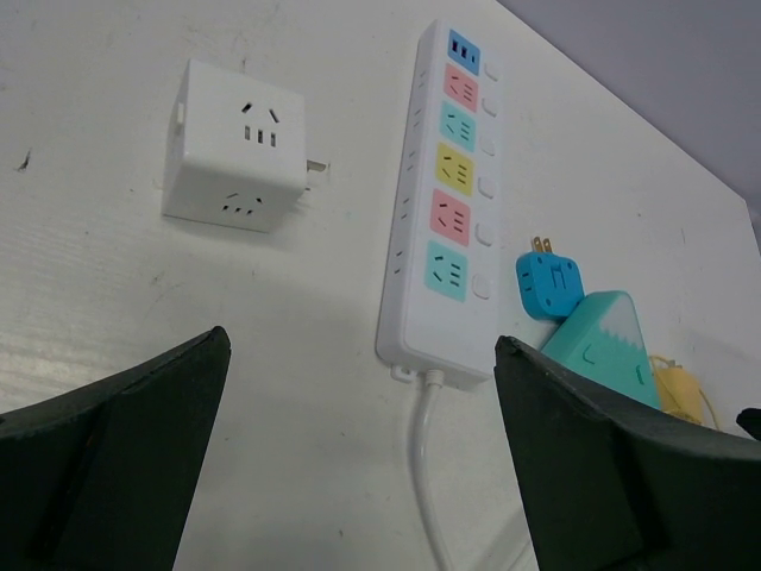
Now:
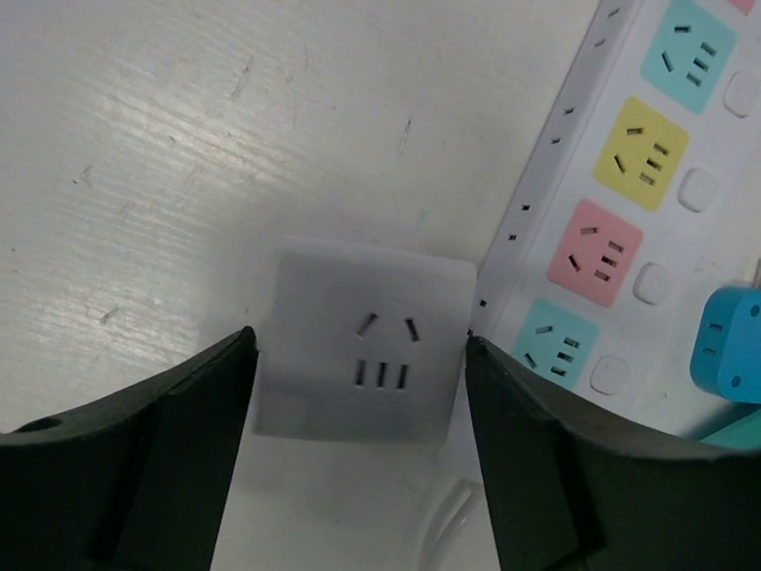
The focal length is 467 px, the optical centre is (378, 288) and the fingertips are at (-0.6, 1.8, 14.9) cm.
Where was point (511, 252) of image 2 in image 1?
[407, 224]
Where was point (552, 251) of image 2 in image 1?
[429, 215]
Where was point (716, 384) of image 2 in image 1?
[539, 306]
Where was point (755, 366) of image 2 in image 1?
[553, 291]
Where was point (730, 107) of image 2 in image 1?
[485, 150]
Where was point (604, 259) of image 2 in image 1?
[455, 220]
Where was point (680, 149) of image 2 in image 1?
[471, 168]
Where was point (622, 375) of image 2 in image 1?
[488, 287]
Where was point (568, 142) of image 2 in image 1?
[418, 163]
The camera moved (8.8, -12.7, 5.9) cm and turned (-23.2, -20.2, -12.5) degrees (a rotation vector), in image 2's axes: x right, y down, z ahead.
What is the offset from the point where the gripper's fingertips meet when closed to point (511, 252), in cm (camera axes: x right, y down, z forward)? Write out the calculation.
Match in image 1: (407, 224)
Lens distortion: small
With the camera's turn undone = (407, 224) rotated by (23.2, 20.2, 12.5) degrees = (647, 19)
Parallax in y = 19 - 252 = -233 px
Pixels from centre = 19 - 288 = -269 px
Depth = (focal length * move down - pixels from centre * move ahead) / parallax = (467 * (-12.7) - (-269) * 5.9) / (-233) = (-5930.9 - (-1587.1)) / (-233) = -4343.8 / (-233) = 18.6 cm
Right of the camera = (x - centre x) * depth / focal length = (511 - 378) * 18.6 / 467 = 5.3 cm
Down from the camera = (y - centre y) * depth / focal length = (252 - 288) * 18.6 / 467 = -1.4 cm
From the fingertips = (right, down, depth) - fingertips = (5.3, -1.4, 18.6) - (-0.6, 1.8, 14.9) = (5.9, -3.2, 3.7) cm
Between the fingers? no
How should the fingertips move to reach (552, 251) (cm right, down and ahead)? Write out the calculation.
Match in image 1: (429, 215)
Lens distortion: small
With the camera's turn undone = (429, 215) rotated by (23.2, 20.2, 12.5) degrees = (683, 9)
Parallax in y = 9 - 251 = -242 px
Pixels from centre = 9 - 288 = -279 px
Depth = (focal length * move down - pixels from centre * move ahead) / parallax = (467 * (-12.7) - (-279) * 5.9) / (-242) = (-5930.9 - (-1646.1)) / (-242) = -4284.8 / (-242) = 17.7 cm
Right of the camera = (x - centre x) * depth / focal length = (552 - 378) * 17.7 / 467 = 6.6 cm
Down from the camera = (y - centre y) * depth / focal length = (251 - 288) * 17.7 / 467 = -1.4 cm
From the fingertips = (right, down, depth) - fingertips = (6.6, -1.4, 17.7) - (-0.6, 1.8, 14.9) = (7.2, -3.2, 2.8) cm
Between the fingers? no
